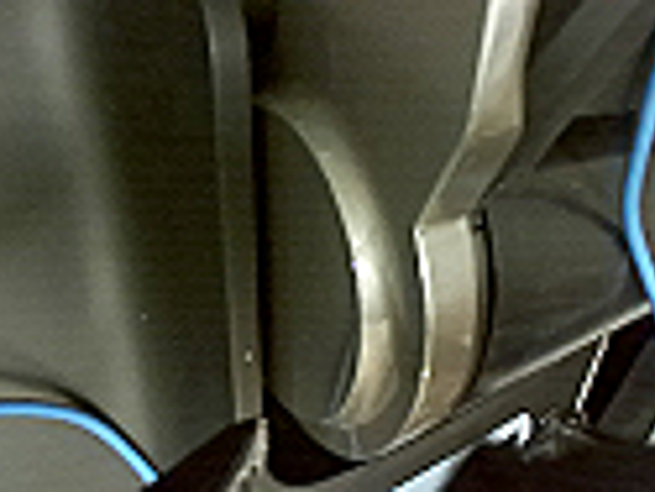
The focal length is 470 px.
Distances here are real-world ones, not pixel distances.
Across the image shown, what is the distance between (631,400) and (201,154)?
3.561ft

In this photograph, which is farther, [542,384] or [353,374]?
[542,384]

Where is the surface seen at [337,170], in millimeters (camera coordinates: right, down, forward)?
(2, -18, 114)

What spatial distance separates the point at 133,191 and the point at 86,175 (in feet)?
0.050

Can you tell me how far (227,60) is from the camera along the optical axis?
0.404ft

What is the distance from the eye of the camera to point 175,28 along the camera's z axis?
12.7 centimetres

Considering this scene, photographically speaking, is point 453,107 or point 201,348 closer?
point 453,107

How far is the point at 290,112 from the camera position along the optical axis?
0.415ft

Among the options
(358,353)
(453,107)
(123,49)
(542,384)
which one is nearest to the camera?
(453,107)

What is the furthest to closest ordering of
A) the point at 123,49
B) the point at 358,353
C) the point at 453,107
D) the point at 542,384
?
the point at 542,384 > the point at 123,49 > the point at 358,353 > the point at 453,107

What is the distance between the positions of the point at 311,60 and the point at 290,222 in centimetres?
4.4

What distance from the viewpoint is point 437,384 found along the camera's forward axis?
4.52 inches

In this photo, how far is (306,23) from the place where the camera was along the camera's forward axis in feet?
0.406

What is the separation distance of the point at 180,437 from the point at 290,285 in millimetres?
83

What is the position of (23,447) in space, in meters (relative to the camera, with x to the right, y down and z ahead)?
(-0.100, 0.067, 0.151)

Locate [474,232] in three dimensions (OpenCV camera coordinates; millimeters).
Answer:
(34, -3, 111)

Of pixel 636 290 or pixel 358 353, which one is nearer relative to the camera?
pixel 358 353

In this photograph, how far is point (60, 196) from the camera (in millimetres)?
147

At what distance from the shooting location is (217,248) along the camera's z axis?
0.141 meters

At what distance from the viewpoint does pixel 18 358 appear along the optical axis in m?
0.149

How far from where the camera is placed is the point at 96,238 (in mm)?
154

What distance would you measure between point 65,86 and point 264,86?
6.0 centimetres

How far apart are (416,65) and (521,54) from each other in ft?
0.065
